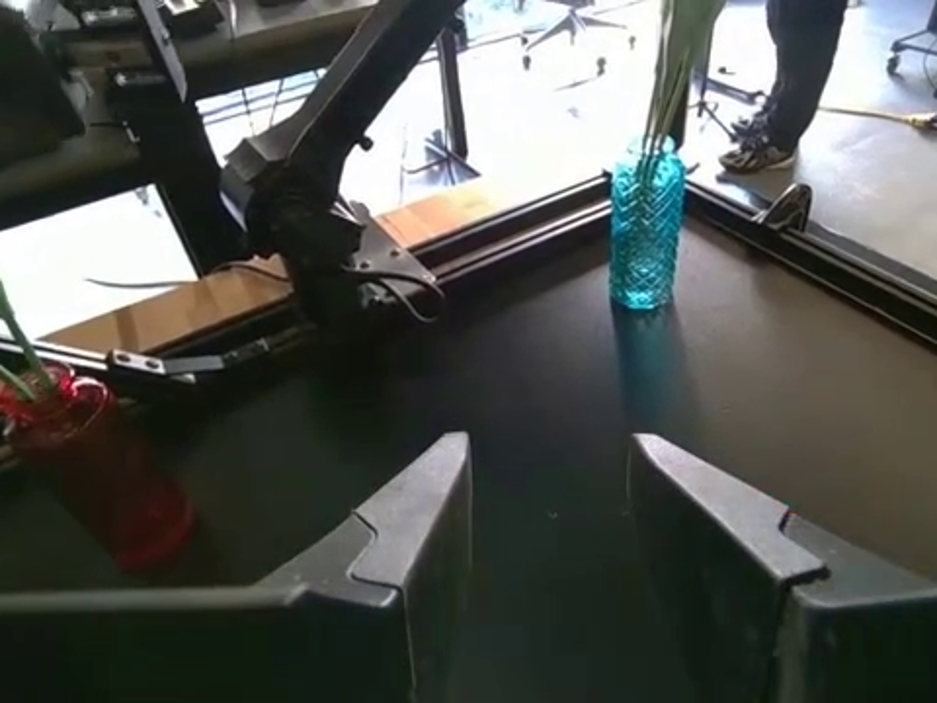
I need to know whether the red vase at column 104, row 479 is less than 20 cm from the hand's fingertips. Answer yes or no.
=> No
